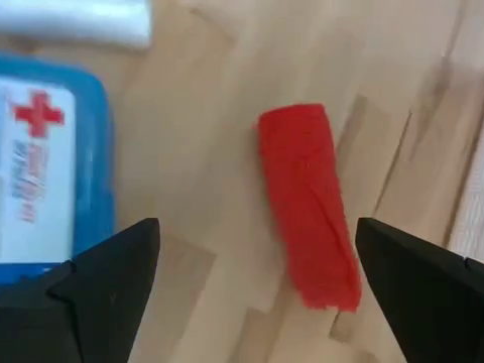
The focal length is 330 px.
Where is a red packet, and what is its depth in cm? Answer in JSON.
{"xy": [308, 235], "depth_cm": 18.3}
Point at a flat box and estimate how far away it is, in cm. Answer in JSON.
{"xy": [2, 172], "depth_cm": 12.3}
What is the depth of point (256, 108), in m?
0.199
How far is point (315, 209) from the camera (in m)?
0.180
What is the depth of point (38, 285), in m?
0.062
